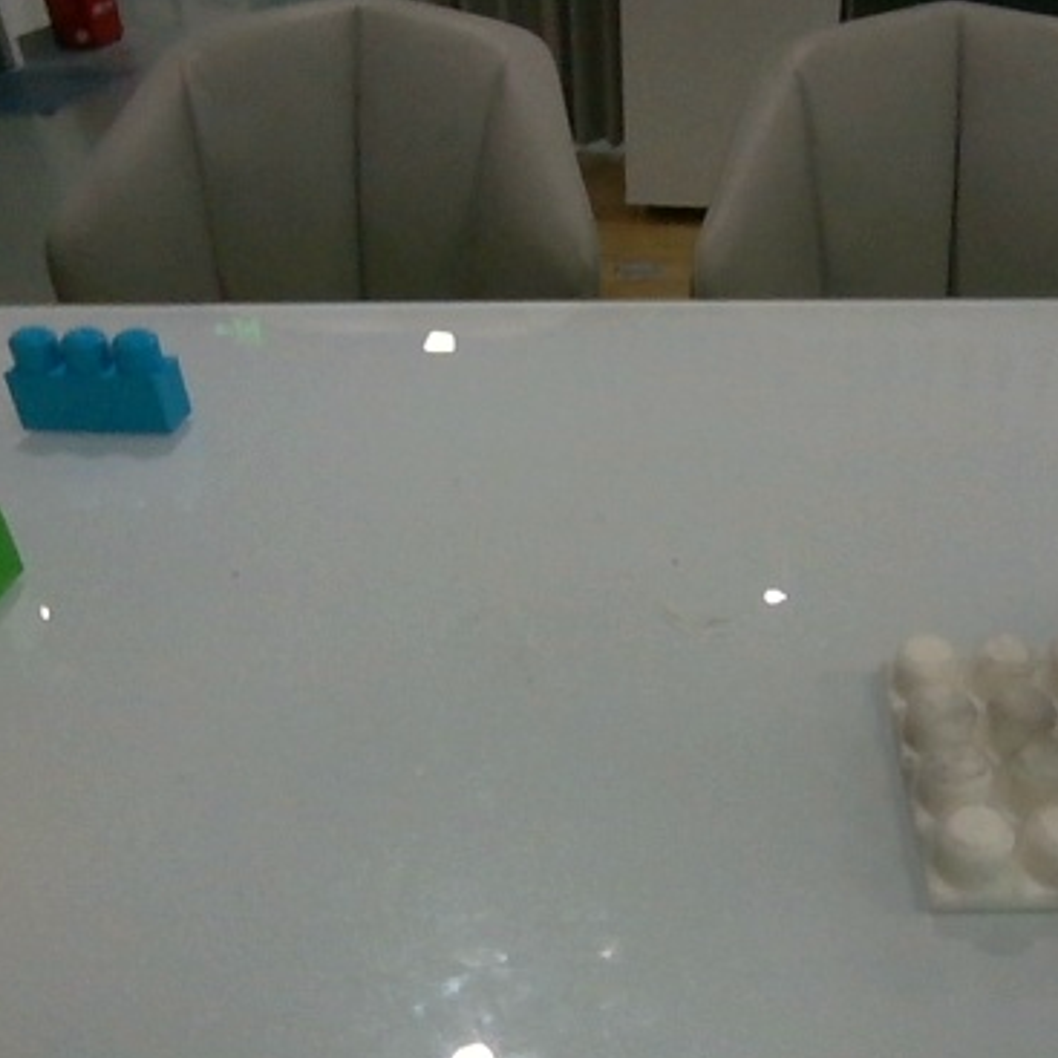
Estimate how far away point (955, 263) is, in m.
1.027
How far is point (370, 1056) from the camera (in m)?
0.356
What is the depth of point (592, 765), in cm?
41.8
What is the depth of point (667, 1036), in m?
0.356
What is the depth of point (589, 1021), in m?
0.365
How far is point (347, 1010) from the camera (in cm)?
36.9
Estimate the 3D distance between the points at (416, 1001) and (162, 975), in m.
0.090
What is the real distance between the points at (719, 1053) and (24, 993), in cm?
23.8
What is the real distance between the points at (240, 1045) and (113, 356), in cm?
44.8
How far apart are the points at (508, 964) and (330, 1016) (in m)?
0.059
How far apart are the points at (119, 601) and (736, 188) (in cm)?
61.2
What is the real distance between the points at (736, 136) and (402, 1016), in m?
0.818
